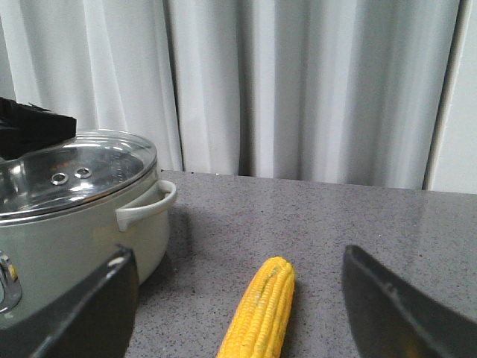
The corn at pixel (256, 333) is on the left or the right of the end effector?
Right.
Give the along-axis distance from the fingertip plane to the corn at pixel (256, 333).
137 mm.
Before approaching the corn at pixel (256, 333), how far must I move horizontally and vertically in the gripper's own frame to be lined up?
Right: 13 mm, then down: 160 mm.
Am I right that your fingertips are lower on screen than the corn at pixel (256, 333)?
No.
